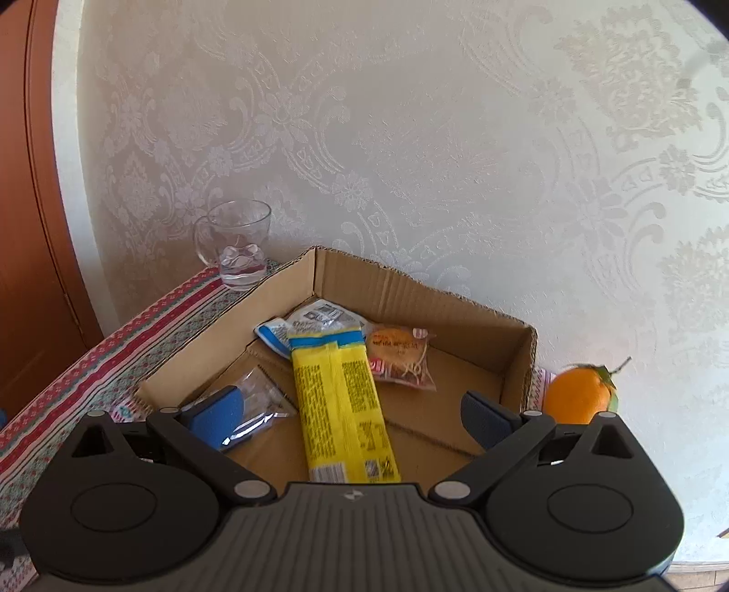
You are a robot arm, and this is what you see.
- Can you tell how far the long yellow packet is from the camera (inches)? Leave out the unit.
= 10.6
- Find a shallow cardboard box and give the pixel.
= (346, 278)
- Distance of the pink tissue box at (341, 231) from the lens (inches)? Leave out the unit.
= Not found.
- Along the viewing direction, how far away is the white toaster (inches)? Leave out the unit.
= No white toaster in this image.
